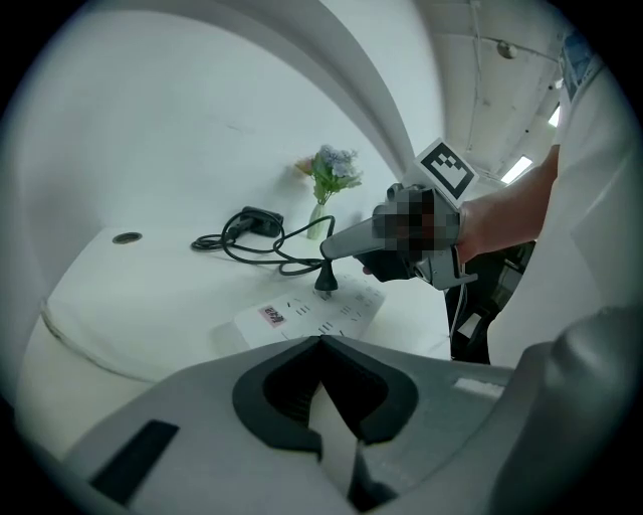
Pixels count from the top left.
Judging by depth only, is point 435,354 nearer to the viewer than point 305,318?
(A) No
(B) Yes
A
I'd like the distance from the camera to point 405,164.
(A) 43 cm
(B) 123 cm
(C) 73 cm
B
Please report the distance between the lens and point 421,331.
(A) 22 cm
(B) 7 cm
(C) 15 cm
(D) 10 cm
A
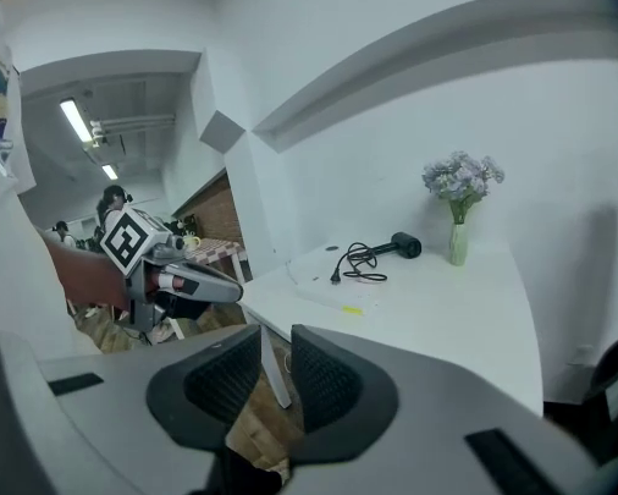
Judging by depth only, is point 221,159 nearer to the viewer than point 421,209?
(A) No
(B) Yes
A
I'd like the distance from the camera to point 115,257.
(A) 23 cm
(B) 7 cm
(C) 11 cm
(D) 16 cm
D
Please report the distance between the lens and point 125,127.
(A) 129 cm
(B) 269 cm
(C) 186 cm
C
